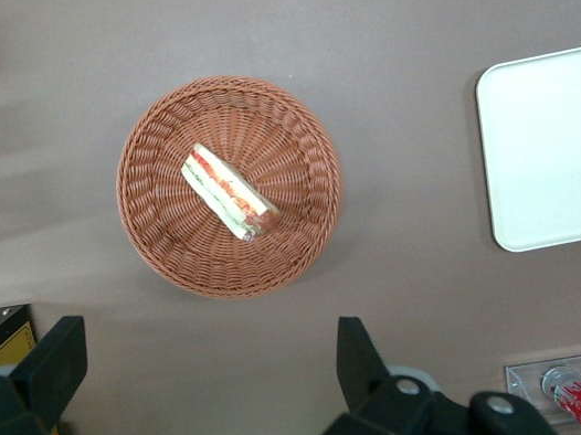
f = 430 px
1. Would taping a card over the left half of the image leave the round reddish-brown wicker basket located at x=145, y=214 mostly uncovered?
no
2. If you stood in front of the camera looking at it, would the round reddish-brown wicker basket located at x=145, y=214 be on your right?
yes
